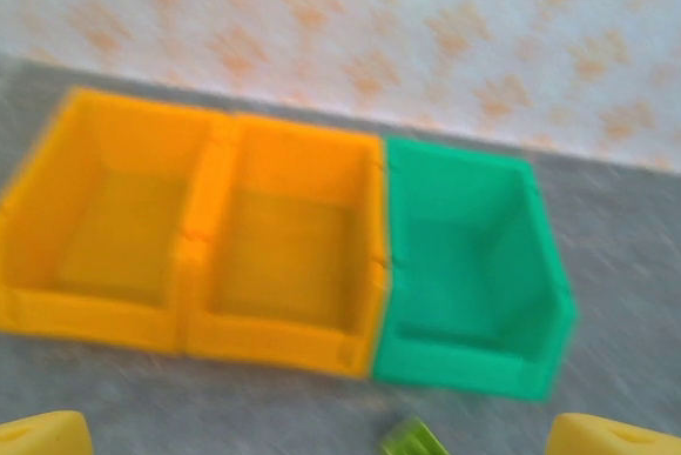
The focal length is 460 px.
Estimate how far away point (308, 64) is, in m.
0.484
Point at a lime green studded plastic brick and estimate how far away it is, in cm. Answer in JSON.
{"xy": [412, 453], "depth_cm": 29.0}
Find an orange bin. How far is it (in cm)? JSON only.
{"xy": [287, 255], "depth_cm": 37.9}
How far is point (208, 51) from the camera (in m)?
0.482
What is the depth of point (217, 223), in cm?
30.5
